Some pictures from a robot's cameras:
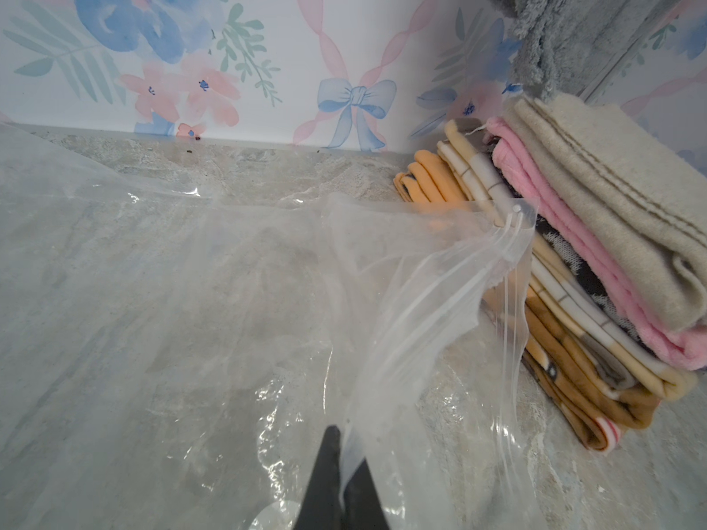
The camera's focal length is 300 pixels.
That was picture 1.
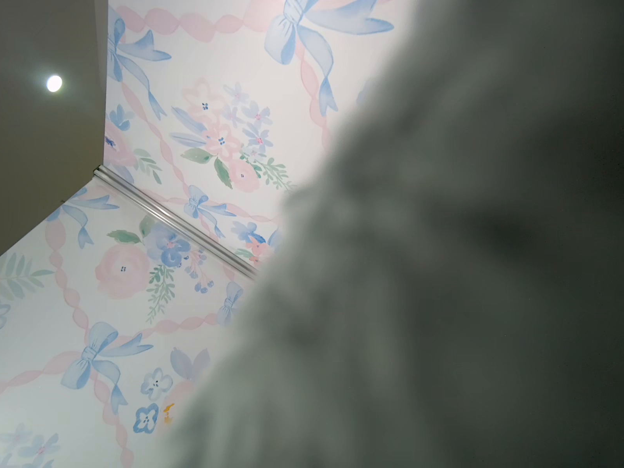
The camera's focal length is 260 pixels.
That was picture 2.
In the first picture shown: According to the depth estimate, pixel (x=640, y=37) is 23.4 inches from the camera.
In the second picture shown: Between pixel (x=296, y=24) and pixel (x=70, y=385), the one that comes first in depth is pixel (x=296, y=24).
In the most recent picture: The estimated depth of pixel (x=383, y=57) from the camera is 15.3 inches.
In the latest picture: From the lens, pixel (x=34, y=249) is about 24.3 inches away.
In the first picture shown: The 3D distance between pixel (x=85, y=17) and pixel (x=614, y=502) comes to 29.1 inches.
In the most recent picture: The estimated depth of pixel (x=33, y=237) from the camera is 24.7 inches.
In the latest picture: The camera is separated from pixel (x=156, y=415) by 25.3 inches.
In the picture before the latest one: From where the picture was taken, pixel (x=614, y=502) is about 12.0 inches away.
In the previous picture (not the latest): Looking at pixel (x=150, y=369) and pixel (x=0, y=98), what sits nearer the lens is pixel (x=150, y=369).
